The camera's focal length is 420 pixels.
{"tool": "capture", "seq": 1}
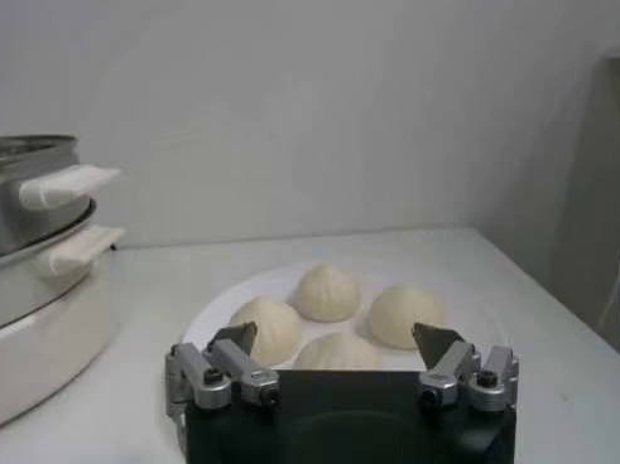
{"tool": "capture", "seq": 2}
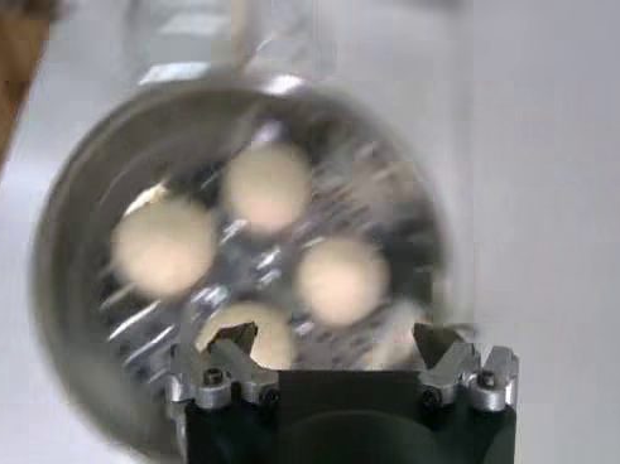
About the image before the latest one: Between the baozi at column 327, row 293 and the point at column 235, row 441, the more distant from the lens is the baozi at column 327, row 293.
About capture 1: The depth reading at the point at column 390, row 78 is 646 mm.
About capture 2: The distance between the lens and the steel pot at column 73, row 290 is 298 mm.
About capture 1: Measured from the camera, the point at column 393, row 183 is 706 mm away.
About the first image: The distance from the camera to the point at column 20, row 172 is 333 mm.
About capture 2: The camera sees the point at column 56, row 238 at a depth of 271 mm.
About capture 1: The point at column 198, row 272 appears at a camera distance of 622 mm.
